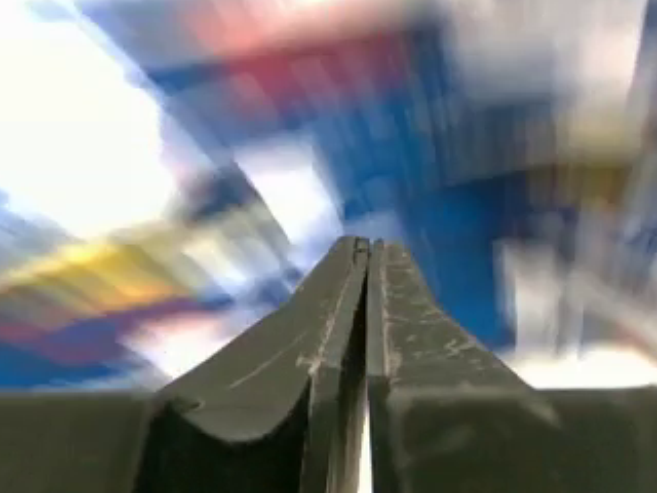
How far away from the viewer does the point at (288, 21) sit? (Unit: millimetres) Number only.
307

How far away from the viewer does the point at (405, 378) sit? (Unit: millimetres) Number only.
83

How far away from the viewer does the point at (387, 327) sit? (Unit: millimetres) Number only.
99

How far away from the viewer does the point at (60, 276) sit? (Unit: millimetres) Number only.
288

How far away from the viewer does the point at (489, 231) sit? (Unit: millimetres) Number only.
371

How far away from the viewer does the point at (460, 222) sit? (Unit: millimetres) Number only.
362

